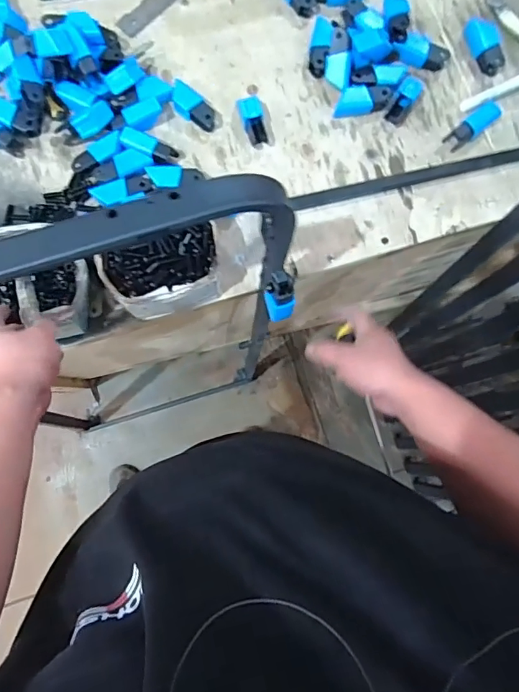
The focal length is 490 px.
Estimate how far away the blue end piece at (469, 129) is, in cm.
72.4
